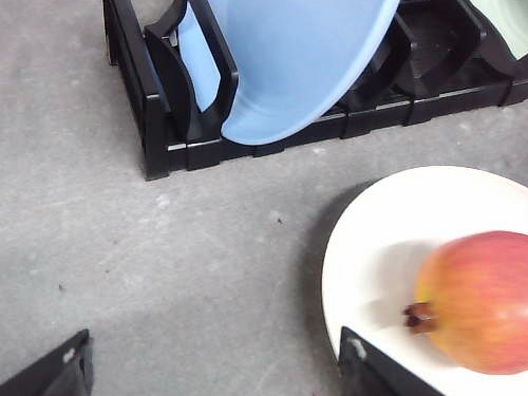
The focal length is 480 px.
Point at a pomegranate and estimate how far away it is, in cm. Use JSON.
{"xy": [475, 307], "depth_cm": 24.6}
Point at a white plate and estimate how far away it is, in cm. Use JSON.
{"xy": [419, 208], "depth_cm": 33.7}
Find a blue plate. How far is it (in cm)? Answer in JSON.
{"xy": [302, 34], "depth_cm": 29.2}
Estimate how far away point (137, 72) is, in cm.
27.1
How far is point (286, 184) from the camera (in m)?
0.346
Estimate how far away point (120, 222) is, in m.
0.315
